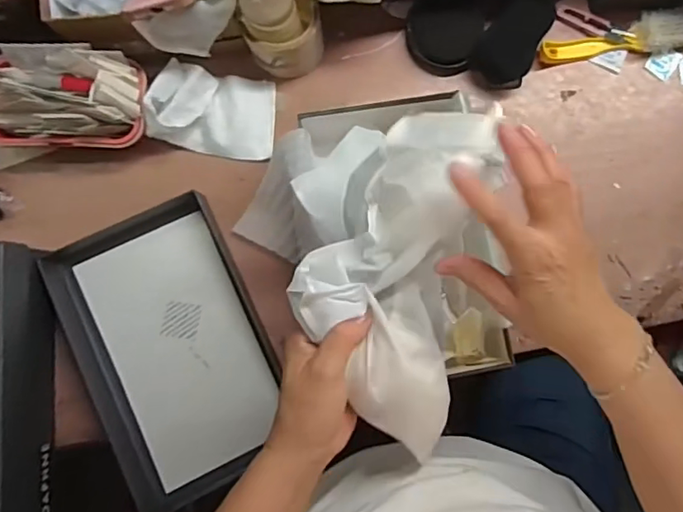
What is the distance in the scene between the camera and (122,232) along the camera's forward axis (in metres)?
0.670

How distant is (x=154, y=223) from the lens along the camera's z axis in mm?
661

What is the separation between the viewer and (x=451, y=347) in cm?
57.9

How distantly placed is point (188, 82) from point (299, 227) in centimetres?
20.7

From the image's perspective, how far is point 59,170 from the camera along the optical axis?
2.274ft

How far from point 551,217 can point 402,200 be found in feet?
0.336

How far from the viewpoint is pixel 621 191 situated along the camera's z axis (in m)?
0.653

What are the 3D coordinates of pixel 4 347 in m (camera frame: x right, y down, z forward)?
(-0.317, 0.084, 0.585)

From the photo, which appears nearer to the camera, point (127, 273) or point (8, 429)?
point (8, 429)

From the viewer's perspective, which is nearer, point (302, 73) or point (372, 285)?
point (372, 285)

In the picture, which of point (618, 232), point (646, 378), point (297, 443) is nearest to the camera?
point (646, 378)

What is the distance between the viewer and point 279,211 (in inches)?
25.62

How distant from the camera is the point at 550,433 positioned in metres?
0.606

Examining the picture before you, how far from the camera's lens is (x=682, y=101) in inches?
25.65

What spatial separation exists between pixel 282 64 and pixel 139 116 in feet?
0.540

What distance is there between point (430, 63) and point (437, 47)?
21 millimetres

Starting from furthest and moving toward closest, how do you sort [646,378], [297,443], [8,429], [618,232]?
[618,232], [8,429], [297,443], [646,378]

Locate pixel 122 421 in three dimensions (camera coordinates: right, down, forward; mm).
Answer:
(-233, 177, 656)

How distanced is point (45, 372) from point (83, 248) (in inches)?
5.35

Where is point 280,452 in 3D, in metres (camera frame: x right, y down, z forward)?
(-0.040, 0.133, 0.402)

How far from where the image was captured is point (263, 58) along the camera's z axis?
0.631m

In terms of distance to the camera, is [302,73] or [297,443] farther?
[302,73]

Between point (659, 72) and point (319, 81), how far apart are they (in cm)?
43.8
